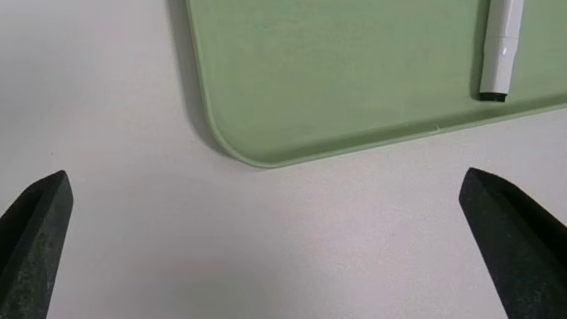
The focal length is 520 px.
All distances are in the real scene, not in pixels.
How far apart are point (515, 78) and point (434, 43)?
0.204ft

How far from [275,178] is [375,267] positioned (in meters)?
0.09

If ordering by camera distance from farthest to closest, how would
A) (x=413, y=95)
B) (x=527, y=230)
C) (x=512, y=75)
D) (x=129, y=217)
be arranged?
(x=512, y=75)
(x=413, y=95)
(x=129, y=217)
(x=527, y=230)

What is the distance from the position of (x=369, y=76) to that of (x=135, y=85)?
13.0 cm

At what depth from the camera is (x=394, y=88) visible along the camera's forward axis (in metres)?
0.31

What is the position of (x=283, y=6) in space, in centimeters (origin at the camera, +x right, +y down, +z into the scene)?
(-0.1, -7.9, 28.0)

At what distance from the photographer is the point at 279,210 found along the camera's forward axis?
0.29m

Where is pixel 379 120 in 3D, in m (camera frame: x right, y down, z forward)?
(0.053, -0.021, 0.307)

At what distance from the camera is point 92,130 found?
249 millimetres

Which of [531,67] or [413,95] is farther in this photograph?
[531,67]

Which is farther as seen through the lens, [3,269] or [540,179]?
[540,179]

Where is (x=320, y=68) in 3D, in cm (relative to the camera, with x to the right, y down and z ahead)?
(1.9, -4.9, 29.1)

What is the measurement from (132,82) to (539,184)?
267 millimetres

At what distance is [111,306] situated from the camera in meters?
0.26

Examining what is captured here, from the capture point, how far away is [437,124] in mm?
322

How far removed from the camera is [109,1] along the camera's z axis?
0.25 m

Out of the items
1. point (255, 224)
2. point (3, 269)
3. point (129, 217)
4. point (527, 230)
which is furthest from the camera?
point (255, 224)

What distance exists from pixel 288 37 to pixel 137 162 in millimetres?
103

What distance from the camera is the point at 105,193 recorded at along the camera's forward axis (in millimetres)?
253

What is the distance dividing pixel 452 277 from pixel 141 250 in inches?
7.77

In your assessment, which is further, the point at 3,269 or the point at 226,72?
the point at 226,72

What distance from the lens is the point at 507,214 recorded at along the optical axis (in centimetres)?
10.7

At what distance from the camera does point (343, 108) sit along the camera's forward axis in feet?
0.98
